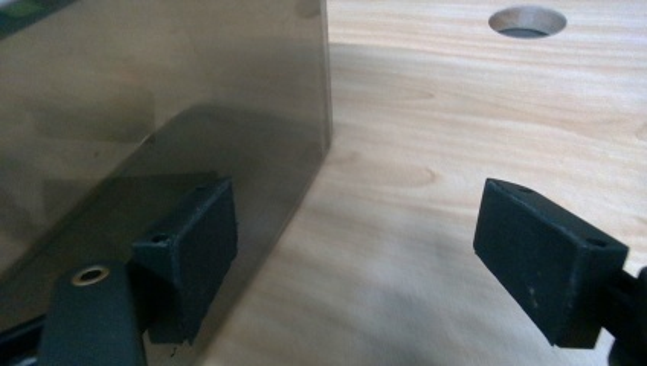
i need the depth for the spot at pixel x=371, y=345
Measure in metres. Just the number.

0.119

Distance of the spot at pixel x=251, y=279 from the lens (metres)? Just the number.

0.143

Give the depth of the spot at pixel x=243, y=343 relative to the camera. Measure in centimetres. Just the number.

12.7

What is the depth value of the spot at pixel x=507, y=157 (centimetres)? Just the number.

16.3

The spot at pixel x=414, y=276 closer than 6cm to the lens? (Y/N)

N

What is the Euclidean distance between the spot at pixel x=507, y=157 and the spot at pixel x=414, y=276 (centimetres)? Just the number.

8.0

